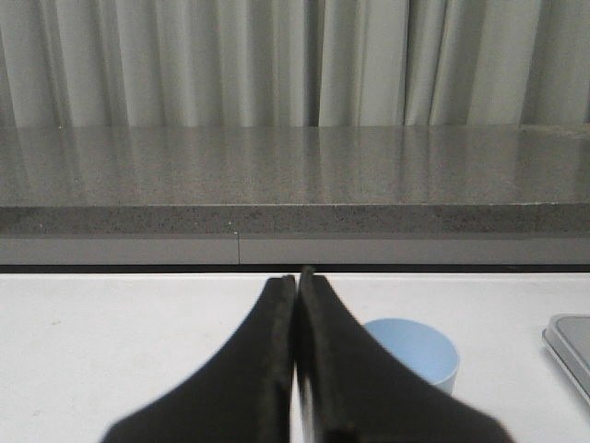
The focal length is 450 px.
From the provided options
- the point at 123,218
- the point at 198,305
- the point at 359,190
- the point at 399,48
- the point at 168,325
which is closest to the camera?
the point at 168,325

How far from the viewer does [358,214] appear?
56.8 cm

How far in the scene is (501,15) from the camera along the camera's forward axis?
1129mm

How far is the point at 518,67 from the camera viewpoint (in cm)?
113.5

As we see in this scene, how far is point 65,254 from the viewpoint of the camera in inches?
23.98

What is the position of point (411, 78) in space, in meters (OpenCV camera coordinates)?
(0.292, -0.308, 1.145)

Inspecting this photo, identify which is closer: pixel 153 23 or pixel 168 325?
pixel 168 325

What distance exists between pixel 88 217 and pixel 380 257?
383 millimetres

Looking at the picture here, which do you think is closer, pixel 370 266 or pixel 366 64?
pixel 370 266

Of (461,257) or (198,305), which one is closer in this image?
(198,305)

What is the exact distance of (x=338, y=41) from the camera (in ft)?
3.69

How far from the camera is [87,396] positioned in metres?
0.39

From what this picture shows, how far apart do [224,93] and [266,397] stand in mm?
1185

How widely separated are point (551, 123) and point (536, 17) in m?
0.26

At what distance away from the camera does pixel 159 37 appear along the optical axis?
1.15 metres

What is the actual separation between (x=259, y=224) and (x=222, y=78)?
0.71m

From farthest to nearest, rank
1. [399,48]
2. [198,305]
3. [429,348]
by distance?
[399,48] > [198,305] > [429,348]

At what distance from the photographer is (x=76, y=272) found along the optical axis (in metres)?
0.62

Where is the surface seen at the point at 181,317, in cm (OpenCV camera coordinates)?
(-12.8, 12.9, 50.6)

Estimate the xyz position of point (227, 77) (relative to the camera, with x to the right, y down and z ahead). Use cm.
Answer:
(-17.8, -31.9, 117.7)

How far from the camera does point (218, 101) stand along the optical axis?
47.23 inches

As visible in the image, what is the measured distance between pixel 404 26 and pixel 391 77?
0.400ft

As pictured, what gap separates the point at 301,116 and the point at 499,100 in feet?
1.68
